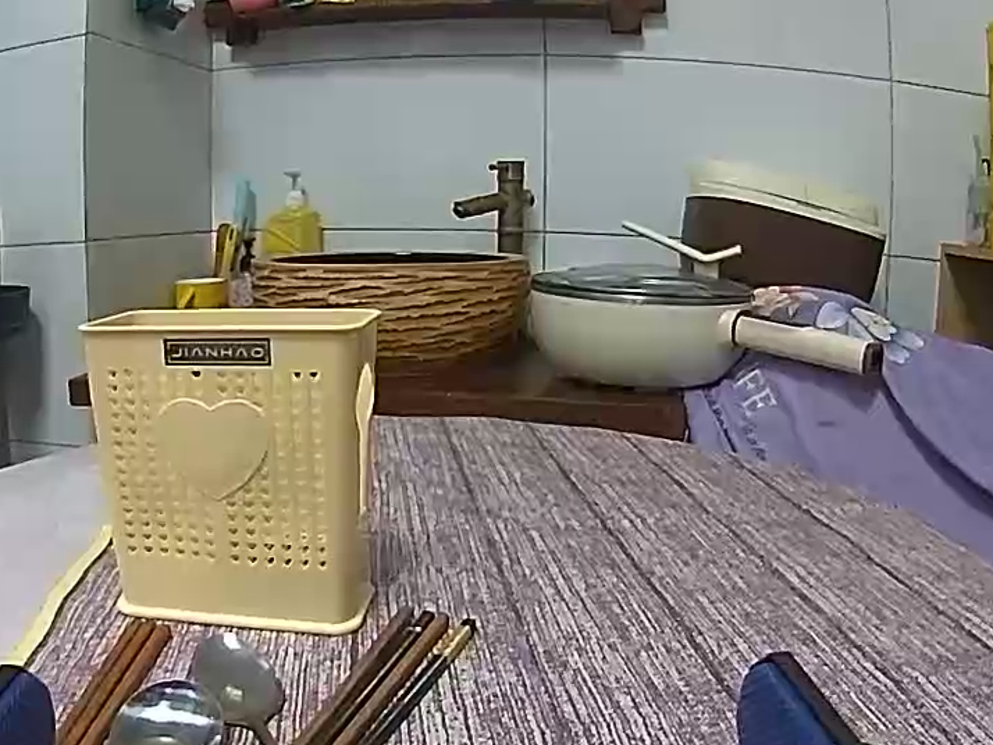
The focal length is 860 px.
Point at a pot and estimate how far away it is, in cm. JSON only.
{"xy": [604, 323], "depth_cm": 96.7}
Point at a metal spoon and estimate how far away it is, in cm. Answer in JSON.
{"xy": [232, 674], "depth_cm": 36.0}
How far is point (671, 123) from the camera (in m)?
1.306
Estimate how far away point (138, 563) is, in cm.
43.6
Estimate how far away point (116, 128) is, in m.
1.180
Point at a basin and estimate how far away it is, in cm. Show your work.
Location: (449, 305)
Edges: (392, 252), (392, 362)
Size in the image = 362 - 252 = 110 px
Real size ≈ 13.6 cm
Distance from the camera = focal length * real size / size in the image = 860 * 13.6 / 110 = 106.3 cm
